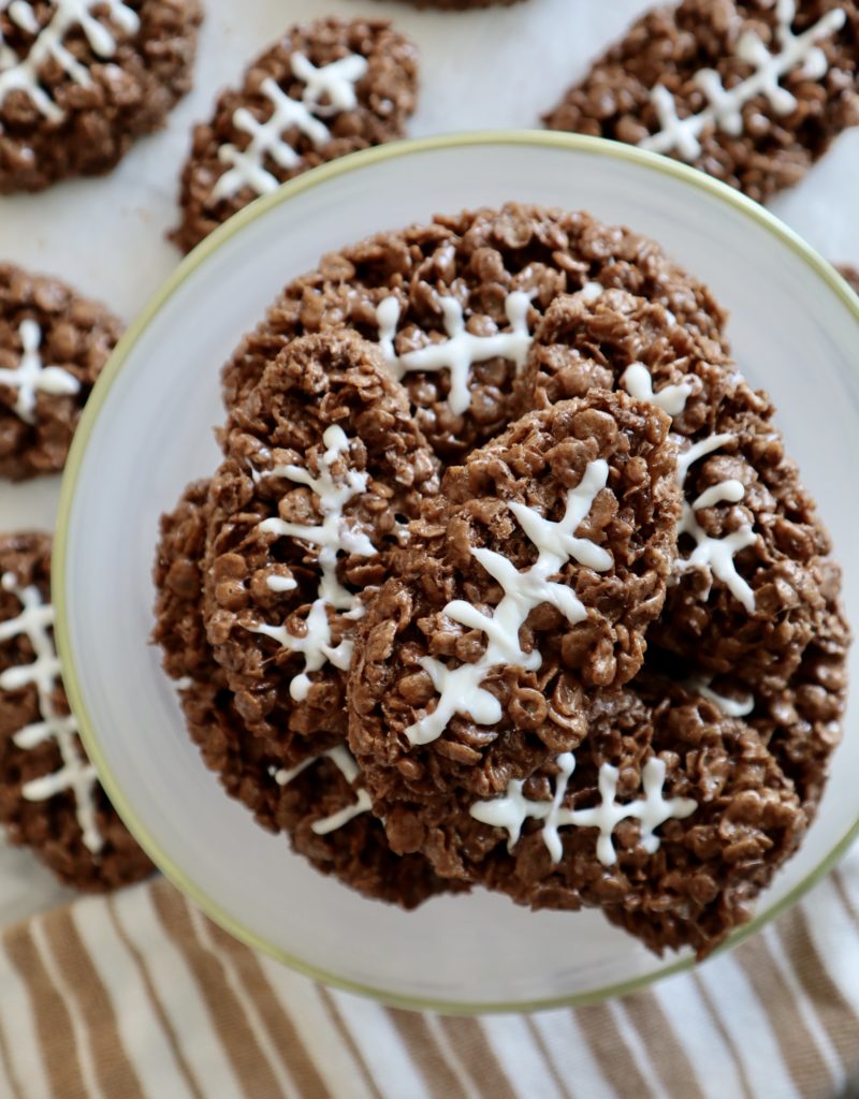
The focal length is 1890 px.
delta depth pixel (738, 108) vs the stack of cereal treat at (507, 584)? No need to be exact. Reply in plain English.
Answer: The extra depth of pixel (738, 108) over the stack of cereal treat at (507, 584) is 11 centimeters.
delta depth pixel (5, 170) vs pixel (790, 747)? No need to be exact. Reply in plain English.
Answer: The extra depth of pixel (5, 170) over pixel (790, 747) is 8 centimeters.
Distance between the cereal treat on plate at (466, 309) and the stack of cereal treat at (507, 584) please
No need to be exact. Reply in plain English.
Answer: A string stretched from the cereal treat on plate at (466, 309) to the stack of cereal treat at (507, 584) would measure 7 centimeters.
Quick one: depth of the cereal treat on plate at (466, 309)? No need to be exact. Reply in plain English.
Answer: The camera depth at the cereal treat on plate at (466, 309) is 37 centimeters.
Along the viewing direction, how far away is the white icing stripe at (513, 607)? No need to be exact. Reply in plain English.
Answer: From the lens, the white icing stripe at (513, 607) is about 33 centimeters away.
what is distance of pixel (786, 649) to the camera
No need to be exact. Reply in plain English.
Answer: From the viewpoint of this photo, pixel (786, 649) is 37 centimeters away.
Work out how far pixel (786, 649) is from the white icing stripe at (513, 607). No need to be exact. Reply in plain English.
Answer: The direct distance between pixel (786, 649) and the white icing stripe at (513, 607) works out to 7 centimeters.
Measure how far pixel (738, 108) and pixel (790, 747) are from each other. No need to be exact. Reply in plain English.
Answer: distance from pixel (738, 108) to pixel (790, 747) is roughly 16 centimeters
